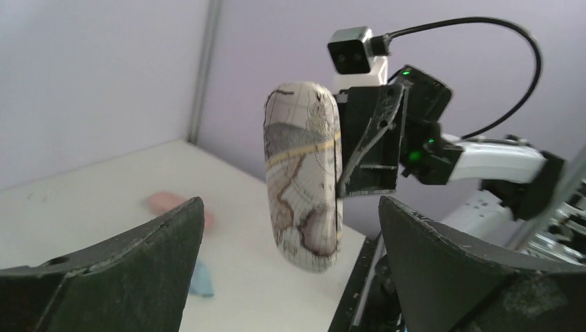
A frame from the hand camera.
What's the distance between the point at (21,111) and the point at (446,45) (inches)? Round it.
36in
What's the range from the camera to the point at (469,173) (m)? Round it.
0.42m
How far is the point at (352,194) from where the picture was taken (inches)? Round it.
9in
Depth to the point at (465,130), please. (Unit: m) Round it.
0.73m
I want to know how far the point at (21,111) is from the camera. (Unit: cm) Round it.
57cm
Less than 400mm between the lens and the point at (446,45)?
No
